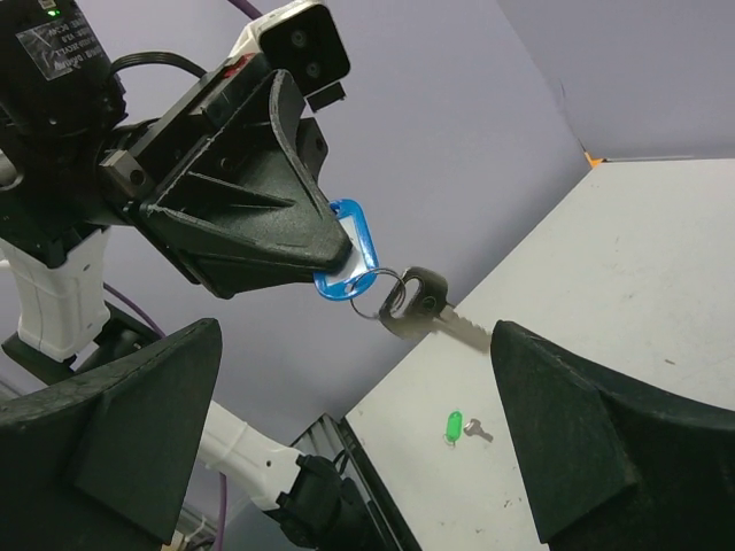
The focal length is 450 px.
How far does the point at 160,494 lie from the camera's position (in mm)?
104

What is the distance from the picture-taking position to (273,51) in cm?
24.0

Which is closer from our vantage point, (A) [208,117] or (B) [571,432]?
(B) [571,432]

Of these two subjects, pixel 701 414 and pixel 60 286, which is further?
pixel 60 286

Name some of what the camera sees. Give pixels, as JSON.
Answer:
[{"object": "blue keyring", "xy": [347, 268]}, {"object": "silver key", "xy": [431, 308]}]

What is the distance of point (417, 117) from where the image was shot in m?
0.805

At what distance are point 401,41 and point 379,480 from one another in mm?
706

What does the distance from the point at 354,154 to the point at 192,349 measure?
69.6cm

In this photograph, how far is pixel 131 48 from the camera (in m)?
0.646

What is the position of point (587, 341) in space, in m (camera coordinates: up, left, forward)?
(-0.089, -0.293, 0.592)

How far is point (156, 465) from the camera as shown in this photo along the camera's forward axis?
102 millimetres

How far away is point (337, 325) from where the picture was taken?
835 mm

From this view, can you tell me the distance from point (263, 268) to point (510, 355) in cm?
9.3

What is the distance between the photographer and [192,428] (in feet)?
0.403

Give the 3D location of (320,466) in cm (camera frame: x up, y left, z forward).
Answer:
(-23.2, 5.3, 54.3)

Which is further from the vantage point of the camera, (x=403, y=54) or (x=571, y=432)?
(x=403, y=54)

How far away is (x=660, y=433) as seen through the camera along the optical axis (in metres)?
0.067

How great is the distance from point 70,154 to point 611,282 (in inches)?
25.85
